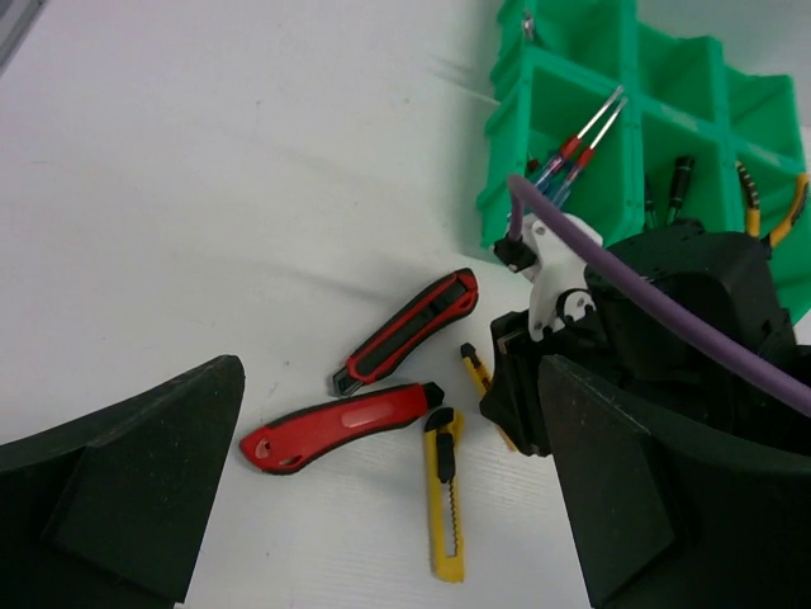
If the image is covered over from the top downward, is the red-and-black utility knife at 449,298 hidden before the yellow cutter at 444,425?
yes
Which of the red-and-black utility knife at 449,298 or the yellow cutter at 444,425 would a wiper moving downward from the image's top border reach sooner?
the red-and-black utility knife
